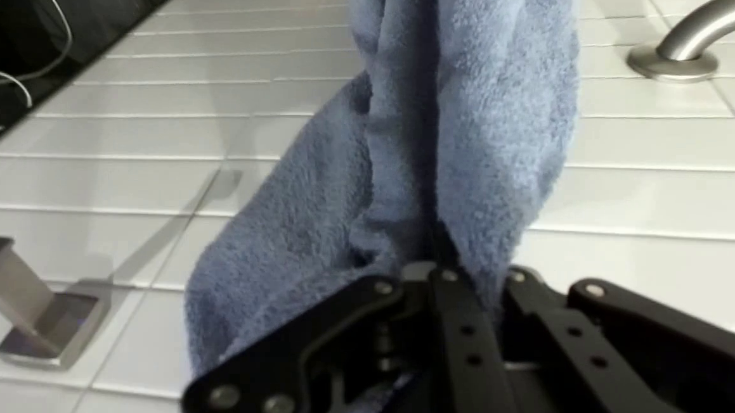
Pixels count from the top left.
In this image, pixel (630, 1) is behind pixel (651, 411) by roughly 536 mm.
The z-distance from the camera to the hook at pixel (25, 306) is 285 mm.
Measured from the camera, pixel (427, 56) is 178 mm away.
